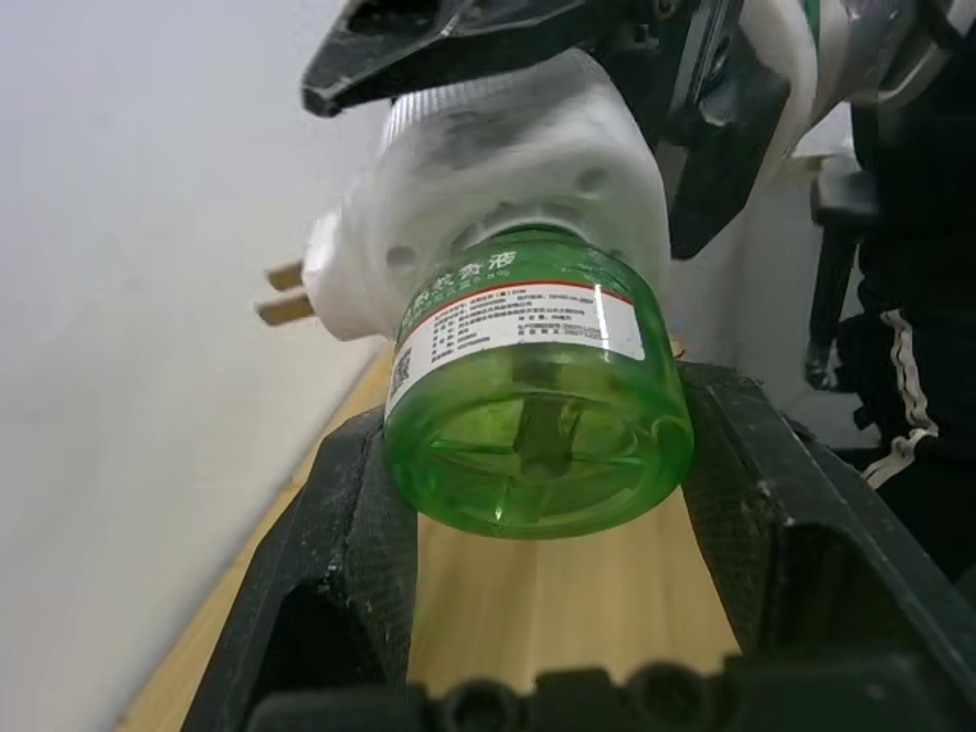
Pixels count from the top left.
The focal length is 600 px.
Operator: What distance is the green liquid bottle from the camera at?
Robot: about 0.083 m
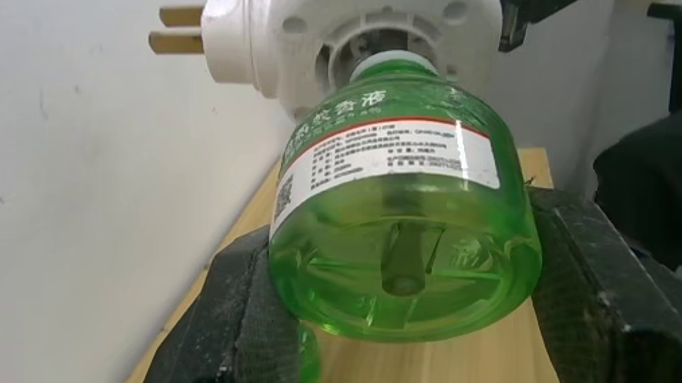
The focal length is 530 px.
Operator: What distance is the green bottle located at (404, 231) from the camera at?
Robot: about 0.076 m
